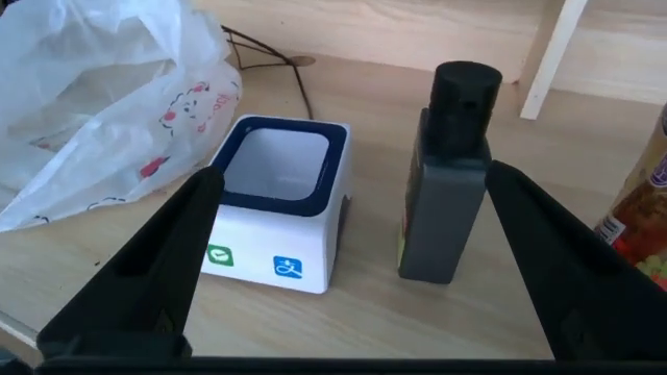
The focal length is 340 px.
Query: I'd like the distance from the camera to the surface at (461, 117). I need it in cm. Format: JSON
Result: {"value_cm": 17.0}
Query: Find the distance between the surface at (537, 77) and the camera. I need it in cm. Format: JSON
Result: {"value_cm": 40.3}
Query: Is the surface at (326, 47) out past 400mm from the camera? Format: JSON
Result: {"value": true}
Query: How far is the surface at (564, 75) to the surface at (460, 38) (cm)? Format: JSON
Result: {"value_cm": 15.1}
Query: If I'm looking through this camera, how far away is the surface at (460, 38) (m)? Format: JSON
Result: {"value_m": 0.508}
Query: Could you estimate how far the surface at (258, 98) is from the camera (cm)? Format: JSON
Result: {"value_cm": 46.4}
